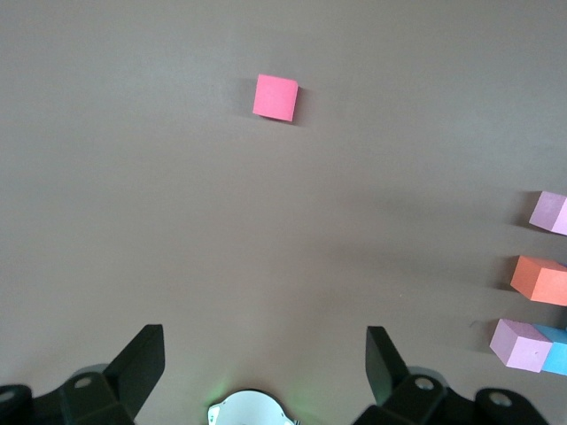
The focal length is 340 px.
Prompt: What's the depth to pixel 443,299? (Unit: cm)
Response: 65.0cm, roughly.

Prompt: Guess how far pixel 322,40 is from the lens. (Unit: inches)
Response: 22.2in or so.

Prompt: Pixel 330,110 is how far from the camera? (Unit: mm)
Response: I'd say 587mm.

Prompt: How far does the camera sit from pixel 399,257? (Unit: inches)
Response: Roughly 25.1in from the viewpoint.

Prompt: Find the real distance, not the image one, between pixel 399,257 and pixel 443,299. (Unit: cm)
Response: About 12.3cm.

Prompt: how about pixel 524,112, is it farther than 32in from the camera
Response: No

